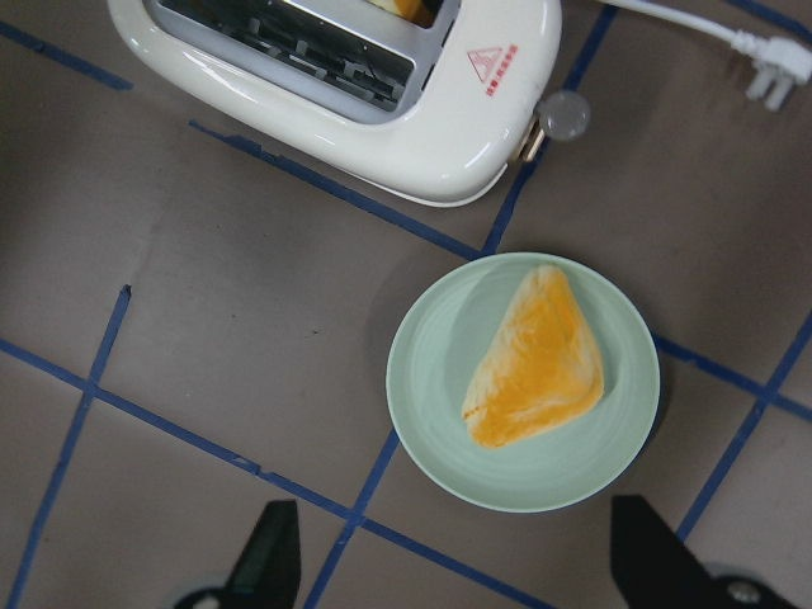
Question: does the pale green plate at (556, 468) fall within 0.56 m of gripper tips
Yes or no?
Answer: Yes

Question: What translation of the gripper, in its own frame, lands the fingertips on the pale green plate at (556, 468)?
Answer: Right: 0.102 m, down: 0.097 m, forward: 0.290 m

